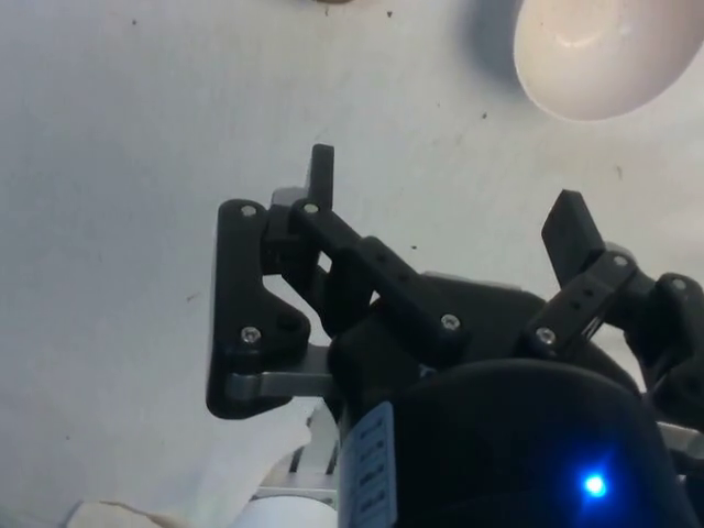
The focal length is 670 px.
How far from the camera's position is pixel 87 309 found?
0.554 m

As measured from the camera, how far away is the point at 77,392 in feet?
2.014

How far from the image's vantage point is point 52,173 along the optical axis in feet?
1.555

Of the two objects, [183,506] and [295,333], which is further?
[183,506]

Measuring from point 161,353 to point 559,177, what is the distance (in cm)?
36.6

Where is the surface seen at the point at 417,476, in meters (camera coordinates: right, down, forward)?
(0.010, 0.031, 0.104)

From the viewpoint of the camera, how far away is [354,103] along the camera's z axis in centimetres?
46.1

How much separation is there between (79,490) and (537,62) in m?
0.605

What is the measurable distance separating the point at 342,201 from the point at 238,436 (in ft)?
0.959

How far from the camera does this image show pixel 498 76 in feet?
1.506

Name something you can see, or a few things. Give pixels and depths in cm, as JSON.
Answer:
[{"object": "bowl", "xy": [602, 50], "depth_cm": 44.1}]

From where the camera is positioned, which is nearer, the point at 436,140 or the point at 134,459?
the point at 436,140

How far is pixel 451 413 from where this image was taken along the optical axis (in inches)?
4.41

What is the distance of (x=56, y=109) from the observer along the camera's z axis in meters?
0.445

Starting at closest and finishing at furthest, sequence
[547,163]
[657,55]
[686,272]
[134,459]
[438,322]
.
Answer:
[438,322]
[657,55]
[547,163]
[686,272]
[134,459]

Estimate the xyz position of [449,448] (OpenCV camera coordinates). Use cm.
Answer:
(1.5, 2.7, 10.7)

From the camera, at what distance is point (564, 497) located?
10.1 centimetres

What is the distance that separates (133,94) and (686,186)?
0.420m
